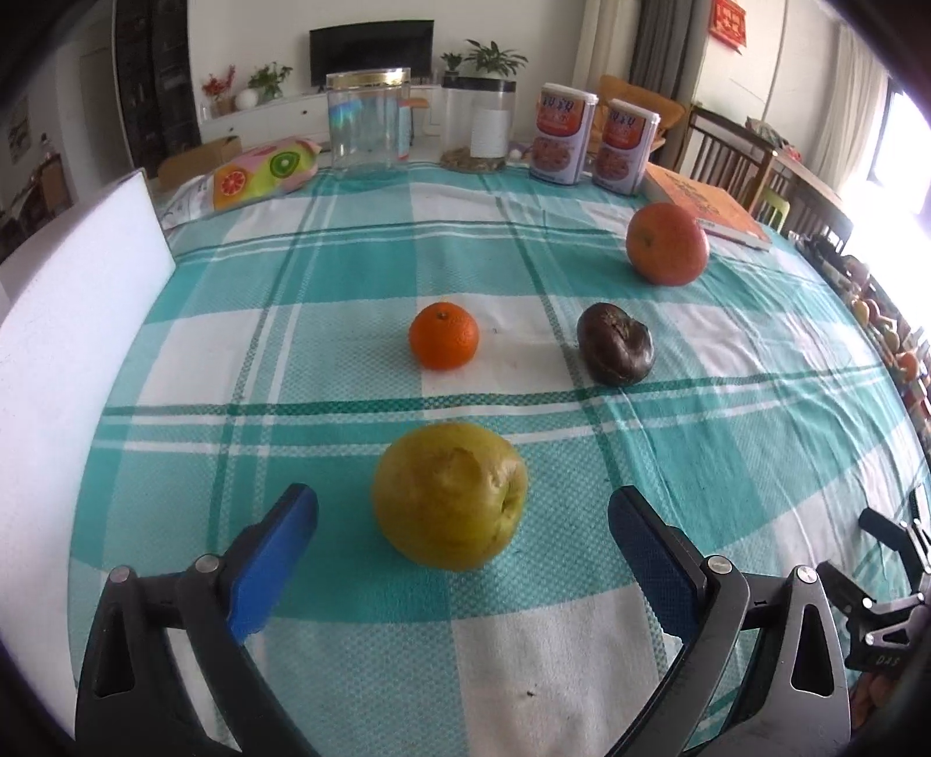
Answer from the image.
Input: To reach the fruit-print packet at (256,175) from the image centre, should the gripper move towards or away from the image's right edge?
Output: away from
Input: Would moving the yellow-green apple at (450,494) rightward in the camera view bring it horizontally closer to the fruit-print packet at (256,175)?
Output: no
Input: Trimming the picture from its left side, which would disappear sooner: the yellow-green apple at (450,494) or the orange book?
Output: the yellow-green apple
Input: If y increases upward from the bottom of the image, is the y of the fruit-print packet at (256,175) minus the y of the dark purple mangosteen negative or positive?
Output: positive
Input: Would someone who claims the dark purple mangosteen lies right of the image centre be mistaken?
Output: no
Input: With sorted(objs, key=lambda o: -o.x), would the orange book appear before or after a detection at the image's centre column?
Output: before
